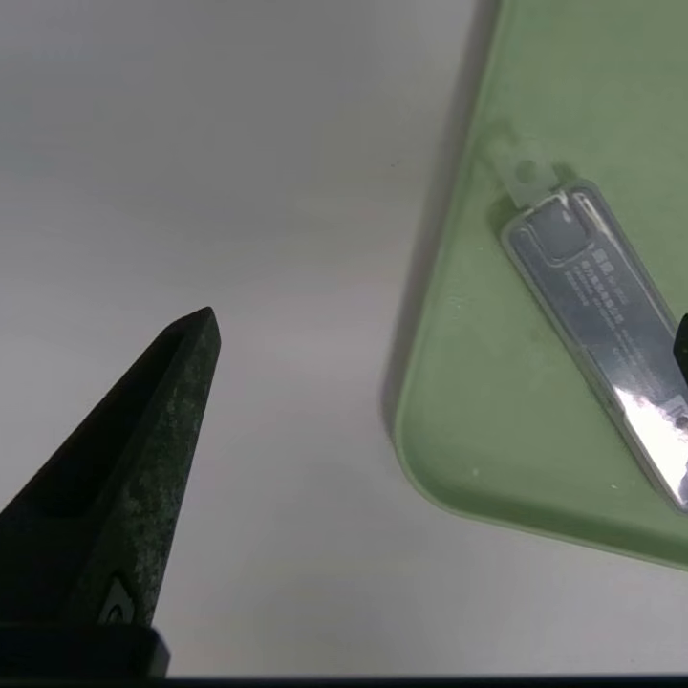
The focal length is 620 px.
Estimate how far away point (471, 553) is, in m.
0.248
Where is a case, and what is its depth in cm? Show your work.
Location: (610, 333)
Edges: (577, 366), (669, 311)
Span in the image = sqrt((669 - 577)**2 + (366 - 311)**2) = 107 px
True span ~ 3.7 cm
Depth = focal length * true span / span in the image = 620 * 3.7 / 107 = 21.4 cm
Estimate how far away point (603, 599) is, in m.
0.250
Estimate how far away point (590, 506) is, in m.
0.242
